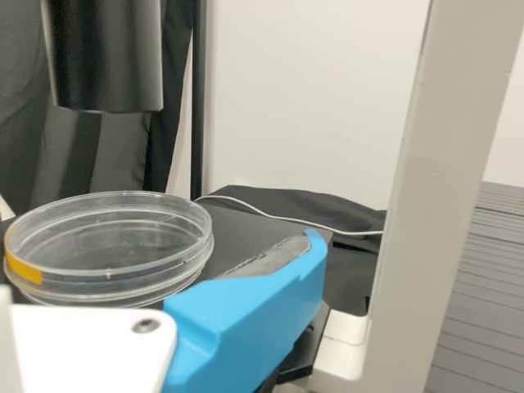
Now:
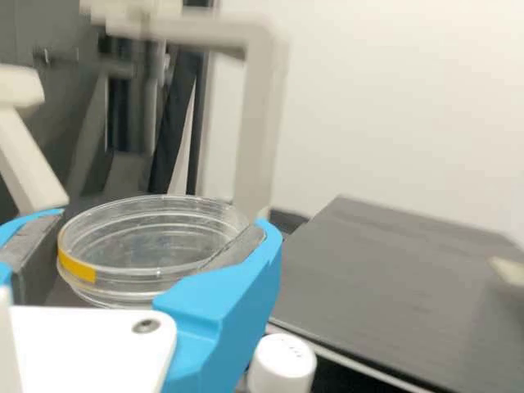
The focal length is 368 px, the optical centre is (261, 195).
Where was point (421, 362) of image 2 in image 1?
out of view
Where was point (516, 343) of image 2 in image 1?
out of view
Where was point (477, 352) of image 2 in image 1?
out of view
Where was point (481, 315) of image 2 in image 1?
out of view
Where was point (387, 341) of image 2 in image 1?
out of view
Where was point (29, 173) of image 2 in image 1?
out of view
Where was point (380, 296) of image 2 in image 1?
out of view
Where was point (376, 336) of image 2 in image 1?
out of view
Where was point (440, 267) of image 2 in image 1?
out of view
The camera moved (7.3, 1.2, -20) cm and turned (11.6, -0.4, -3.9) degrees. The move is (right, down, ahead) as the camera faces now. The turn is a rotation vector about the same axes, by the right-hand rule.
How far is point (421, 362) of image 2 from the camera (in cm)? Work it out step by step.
Same point in image 1: out of view, so can't triangulate
Estimated depth: about 28.0 cm
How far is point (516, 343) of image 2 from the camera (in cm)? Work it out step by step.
Same point in image 1: out of view, so can't triangulate
Estimated depth: about 32.3 cm
